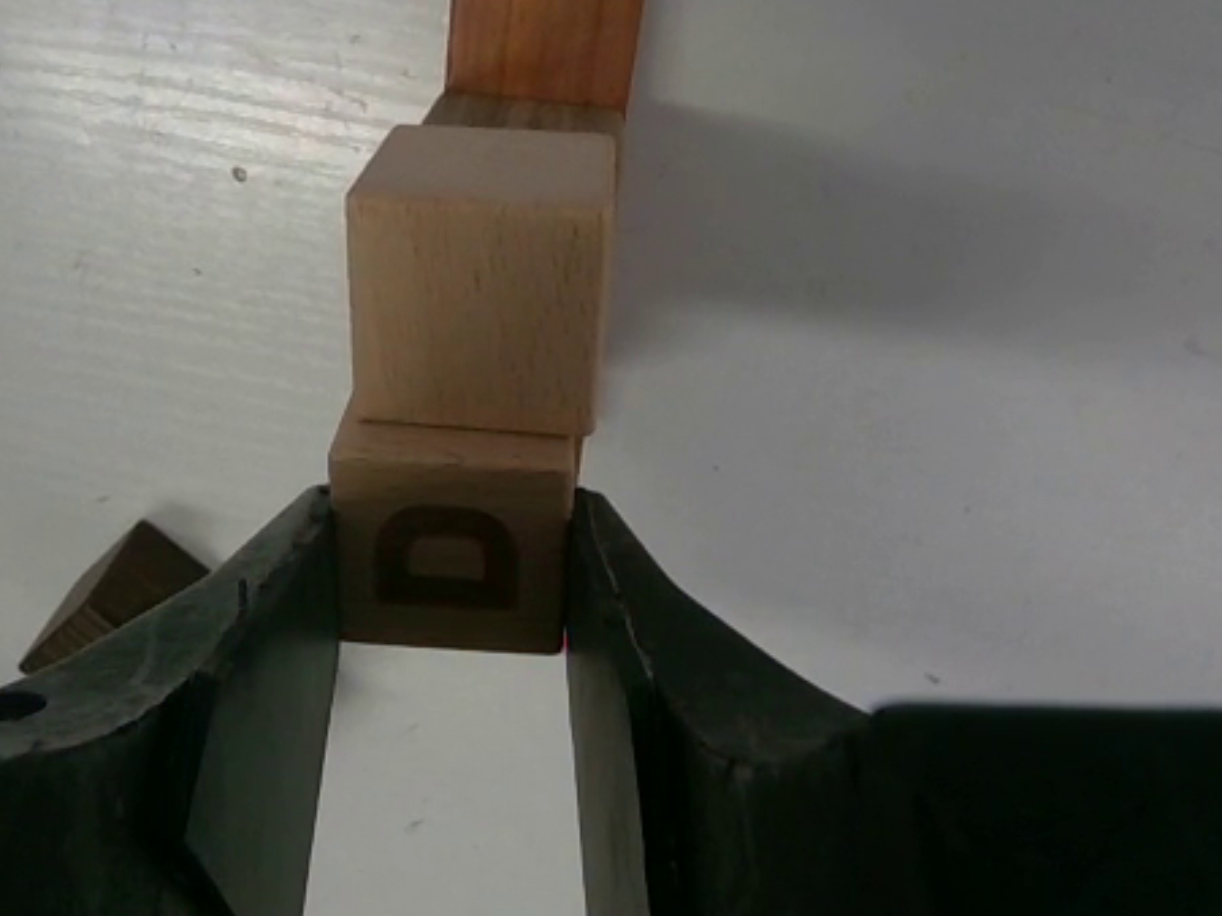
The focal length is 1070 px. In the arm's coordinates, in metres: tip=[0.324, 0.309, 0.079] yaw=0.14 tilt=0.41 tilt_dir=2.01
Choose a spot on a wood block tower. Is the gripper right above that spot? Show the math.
Wood block tower: pixel (480, 218)
Spot straight below the gripper: (454, 514)
Gap right in the picture ~ 0.006 m
Gap up in the picture ~ 0.047 m
Picture right, in the arm's axes = (cos(yaw), sin(yaw)) = (cos(0.14), sin(0.14)) = (0.990, 0.140)
Picture up, in the arm's axes = (-sin(yaw), cos(yaw)) = (-0.140, 0.990)
Move = gap right * picture right + gap up * picture up = 0.006 * (0.990, 0.140) + 0.047 * (-0.140, 0.990) = (-0.001, 0.047) m
New position = tip + move = (0.324, 0.309) + (-0.001, 0.047) = (0.323, 0.356) m
Length of the move = sqrt((-0.001)**2 + 0.047**2) = 0.047 m
Lined up (within 0.02 m)? 0.047 >= 0.02, so no
